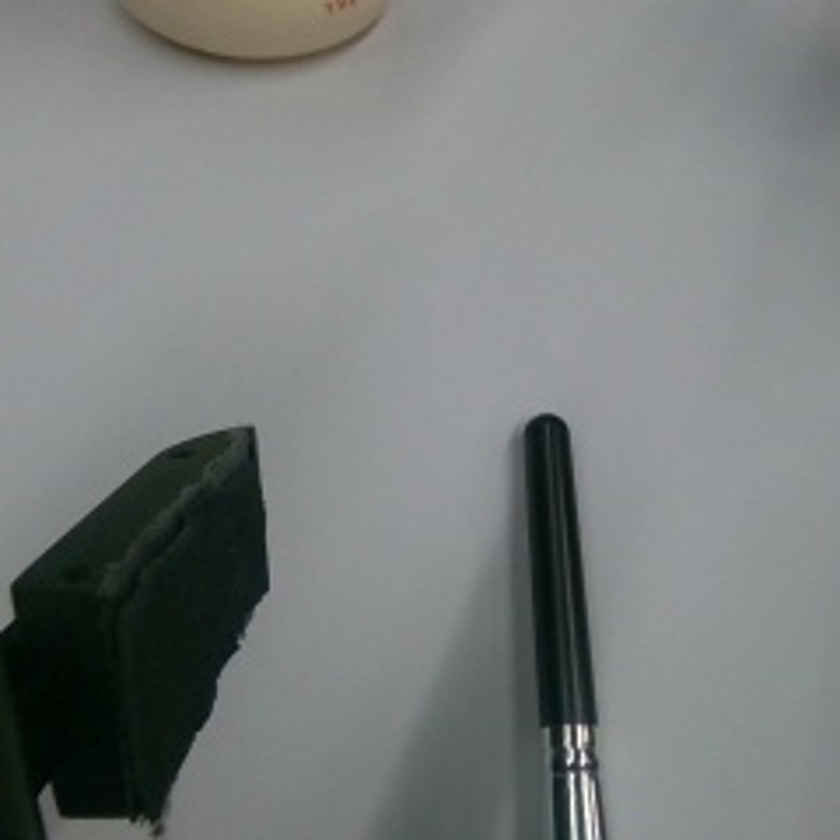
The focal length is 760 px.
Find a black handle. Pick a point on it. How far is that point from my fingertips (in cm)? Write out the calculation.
Where the fingertips would meet: at (558, 470), depth ≈ 11.4 cm
Black handle: at (561, 649), depth ≈ 16.1 cm
Ahead = object depth - fingertip depth = 16.1 - 11.4 = 4.7 cm
Right of the fingertips ≈ 0.5 cm
Down from the fingertips ≈ 4.1 cm
Total distance = sqrt(ahead^2 + right^2 + down^2) = sqrt(4.7^2 + 0.5^2 + 4.1^2) = 6.3 cm
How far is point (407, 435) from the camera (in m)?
0.195
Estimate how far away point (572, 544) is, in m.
0.174
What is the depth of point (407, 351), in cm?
20.7
